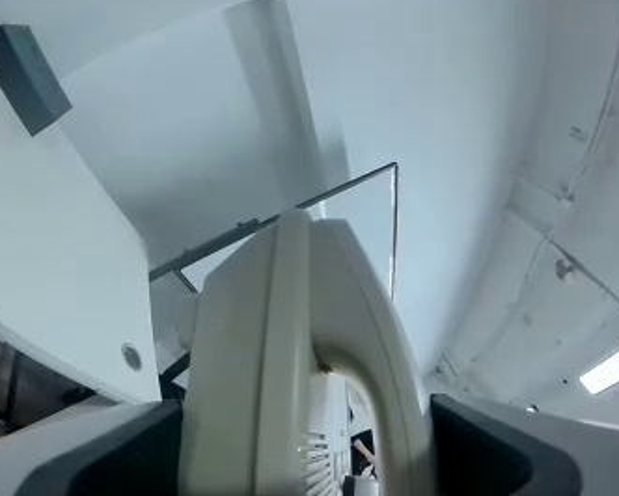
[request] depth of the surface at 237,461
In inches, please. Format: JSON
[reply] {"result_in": 2.4}
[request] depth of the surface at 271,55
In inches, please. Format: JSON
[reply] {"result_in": 34.4}
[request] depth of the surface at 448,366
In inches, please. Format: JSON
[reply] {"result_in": 161.1}
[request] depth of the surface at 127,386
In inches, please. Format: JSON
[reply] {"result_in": 18.1}
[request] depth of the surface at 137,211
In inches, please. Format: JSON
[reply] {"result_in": 38.4}
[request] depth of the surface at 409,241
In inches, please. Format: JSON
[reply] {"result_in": 67.3}
